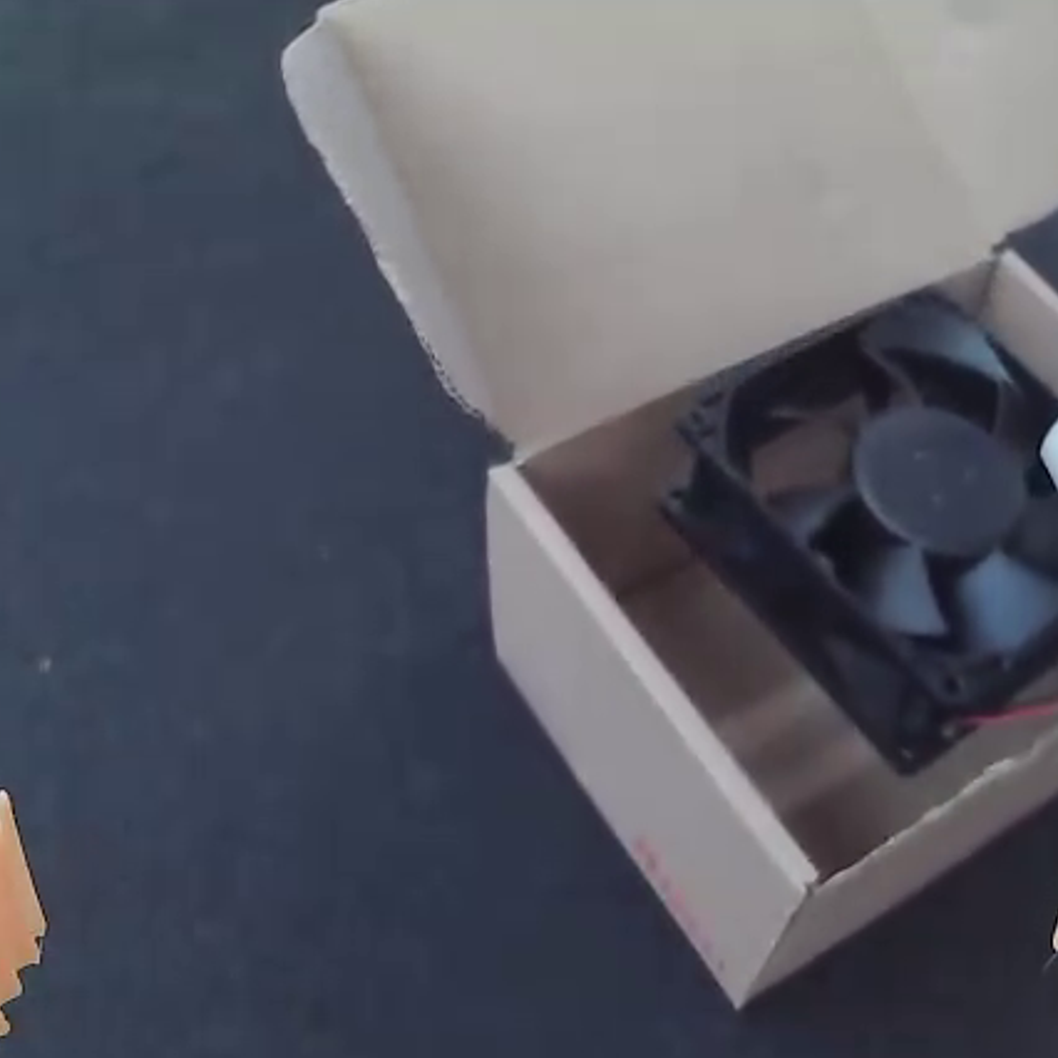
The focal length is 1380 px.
### Given that the small cardboard box near (622, 189) won't move, must the black cooling fan go left or right to reach it?
Left.

### Is the width of the black cooling fan under 55 mm? True or false?
False.

### If the robot picked up the small cardboard box near (622, 189), which way would it have to carry it in the image to reach the black cooling fan, down or up?
Down.

